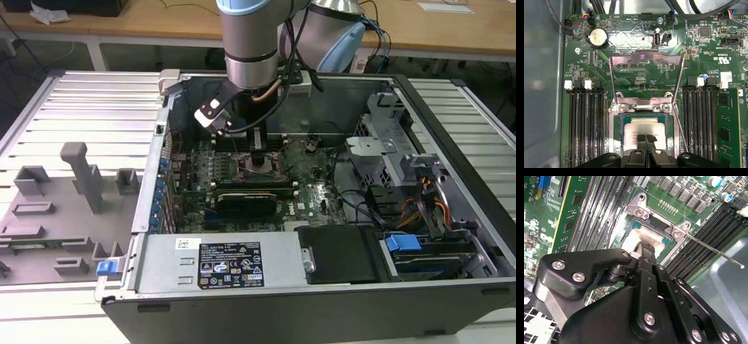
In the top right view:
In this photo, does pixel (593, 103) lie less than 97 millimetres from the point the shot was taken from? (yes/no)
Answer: No.
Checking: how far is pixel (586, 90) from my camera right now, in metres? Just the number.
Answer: 0.17
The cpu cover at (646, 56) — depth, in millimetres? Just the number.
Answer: 123
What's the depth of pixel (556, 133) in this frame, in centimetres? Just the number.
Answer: 17
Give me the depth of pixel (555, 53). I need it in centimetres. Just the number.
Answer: 17
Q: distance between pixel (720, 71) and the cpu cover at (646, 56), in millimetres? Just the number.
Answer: 105
